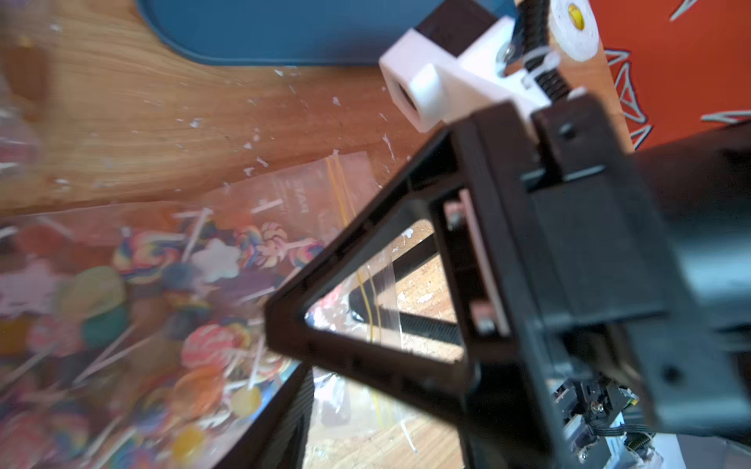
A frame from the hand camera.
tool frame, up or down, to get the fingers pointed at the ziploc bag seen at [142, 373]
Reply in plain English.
In the tool frame, the vertical direction toward the ziploc bag seen at [142, 373] is down.

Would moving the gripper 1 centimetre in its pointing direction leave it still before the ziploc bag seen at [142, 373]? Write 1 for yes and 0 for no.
1

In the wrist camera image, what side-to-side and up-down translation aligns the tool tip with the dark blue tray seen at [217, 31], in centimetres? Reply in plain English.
Pointing the fingers straight at the dark blue tray calls for a shift of 11.4 centimetres to the left and 11.9 centimetres up.

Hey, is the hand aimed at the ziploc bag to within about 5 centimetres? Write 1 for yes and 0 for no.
0

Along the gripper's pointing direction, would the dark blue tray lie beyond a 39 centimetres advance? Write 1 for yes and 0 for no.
0

